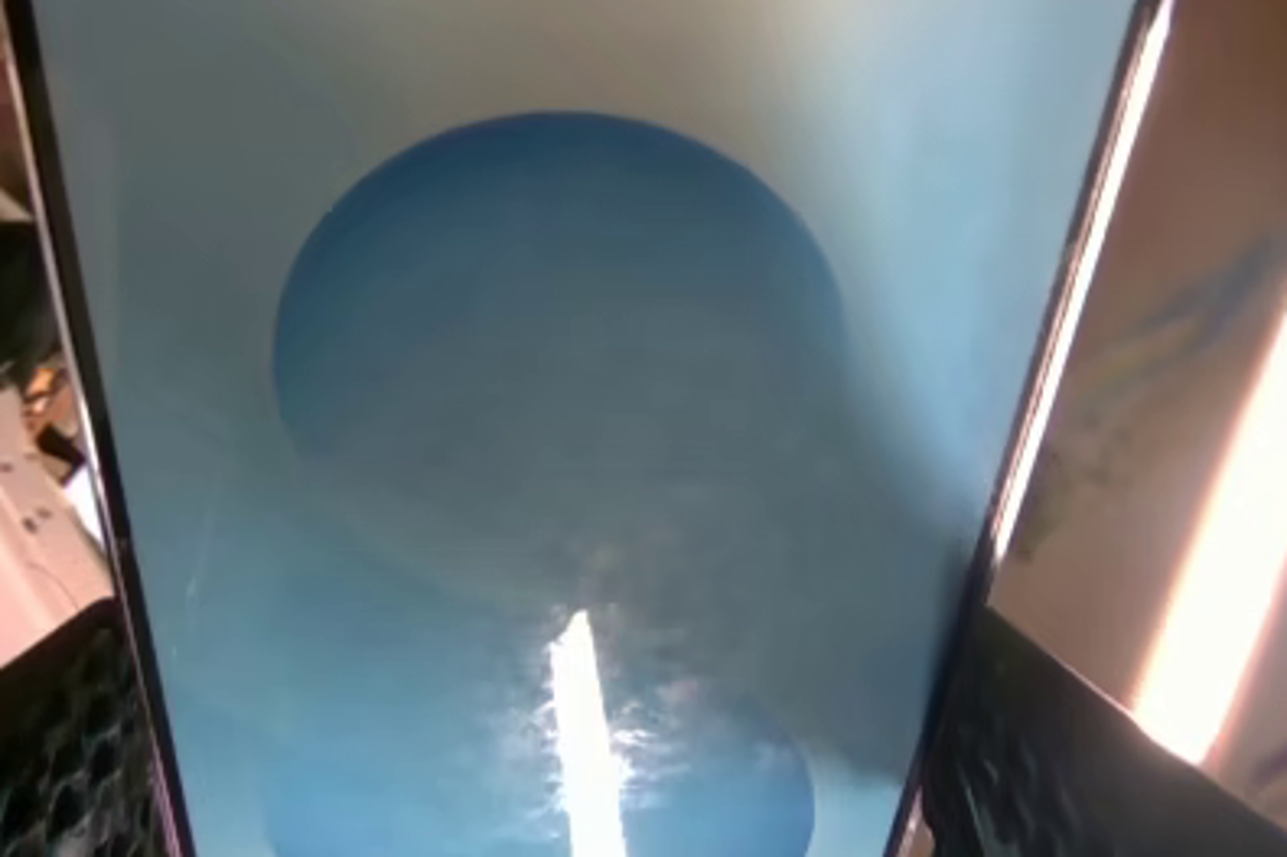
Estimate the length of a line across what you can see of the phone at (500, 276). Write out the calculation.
True size ≈ 7.0 cm
Edge pixels: (57, 276), (1083, 276)
Size in pixels = 1083 - 57 = 1026 px
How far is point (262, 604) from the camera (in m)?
0.084
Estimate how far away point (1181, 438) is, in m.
2.231
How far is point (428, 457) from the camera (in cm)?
7.9
